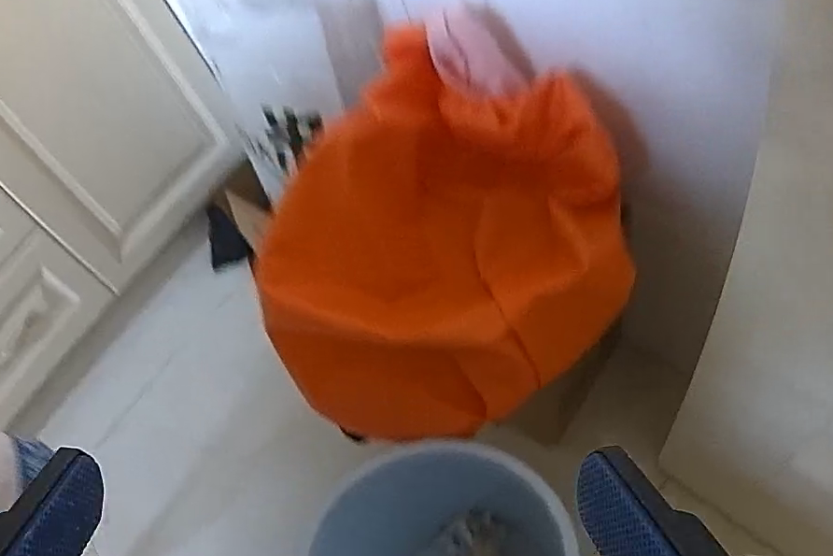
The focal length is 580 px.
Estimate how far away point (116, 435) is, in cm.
98.9
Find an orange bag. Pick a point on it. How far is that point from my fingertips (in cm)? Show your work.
Where the fingertips would meet: at (338, 446), depth ≈ 12.9 cm
Orange bag: at (444, 256), depth ≈ 50.4 cm
Ahead = object depth - fingertip depth = 50.4 - 12.9 = 37.5 cm
Right of the fingertips ≈ 9.6 cm
Down from the fingertips ≈ -6.3 cm
Straight-line distance = sqrt(ahead^2 + right^2 + down^2) = sqrt(37.5^2 + 9.6^2 + (-6.3)^2) = 39.2 cm
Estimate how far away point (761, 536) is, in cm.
51.6
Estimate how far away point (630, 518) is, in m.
0.082
